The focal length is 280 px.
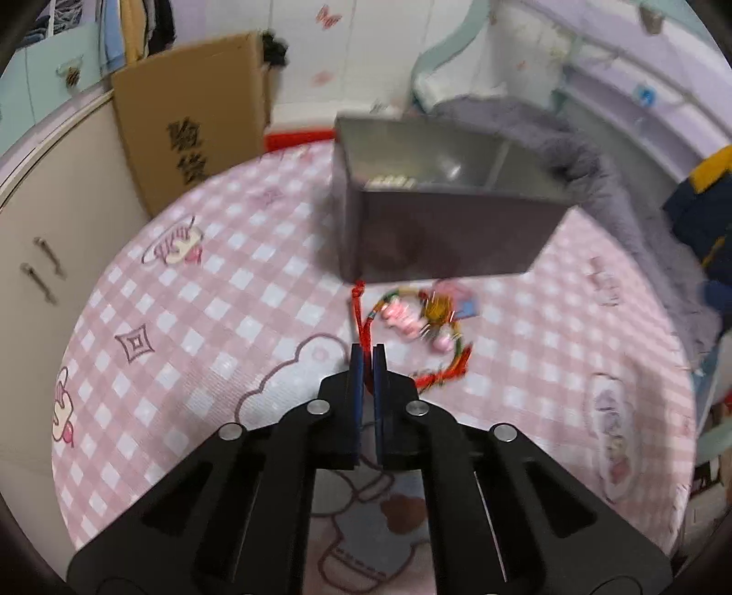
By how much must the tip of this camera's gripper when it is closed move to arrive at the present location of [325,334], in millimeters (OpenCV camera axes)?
(-22, -8, 12)

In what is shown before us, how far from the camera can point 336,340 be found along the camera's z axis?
0.141 m

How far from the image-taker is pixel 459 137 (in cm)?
18.9

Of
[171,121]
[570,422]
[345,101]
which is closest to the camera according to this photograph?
[570,422]

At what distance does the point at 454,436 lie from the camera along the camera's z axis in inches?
2.56

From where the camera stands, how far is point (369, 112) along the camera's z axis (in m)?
1.202

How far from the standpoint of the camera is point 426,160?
0.667ft

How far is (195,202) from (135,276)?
81 mm

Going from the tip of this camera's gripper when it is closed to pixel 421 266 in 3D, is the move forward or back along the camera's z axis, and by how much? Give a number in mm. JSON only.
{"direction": "forward", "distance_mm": 30}

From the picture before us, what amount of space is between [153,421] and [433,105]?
58.05 inches

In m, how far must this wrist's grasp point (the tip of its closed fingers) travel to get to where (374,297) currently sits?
0.040

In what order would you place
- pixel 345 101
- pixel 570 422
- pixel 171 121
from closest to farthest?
pixel 570 422 < pixel 171 121 < pixel 345 101

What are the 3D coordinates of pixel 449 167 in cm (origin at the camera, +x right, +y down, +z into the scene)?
(6.6, -9.4, 21.1)

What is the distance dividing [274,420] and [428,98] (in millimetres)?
1495

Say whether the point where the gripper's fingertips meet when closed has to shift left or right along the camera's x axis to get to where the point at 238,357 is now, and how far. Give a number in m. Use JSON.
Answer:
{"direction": "left", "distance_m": 0.065}

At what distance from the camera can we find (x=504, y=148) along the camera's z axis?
19.5cm

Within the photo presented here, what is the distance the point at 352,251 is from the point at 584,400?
0.172m

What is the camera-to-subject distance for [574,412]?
0.124 metres

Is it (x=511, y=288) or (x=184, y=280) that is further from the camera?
(x=511, y=288)

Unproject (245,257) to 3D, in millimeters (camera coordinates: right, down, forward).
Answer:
(-77, -16, 166)

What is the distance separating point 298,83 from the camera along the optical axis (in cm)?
114.5

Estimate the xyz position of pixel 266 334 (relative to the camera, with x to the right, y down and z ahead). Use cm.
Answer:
(-5.2, 2.7, 13.8)

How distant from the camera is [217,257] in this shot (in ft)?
0.536

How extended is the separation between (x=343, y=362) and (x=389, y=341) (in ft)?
0.086

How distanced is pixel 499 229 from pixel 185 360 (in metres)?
0.184

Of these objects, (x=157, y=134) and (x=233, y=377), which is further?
(x=157, y=134)

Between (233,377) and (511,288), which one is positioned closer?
(233,377)
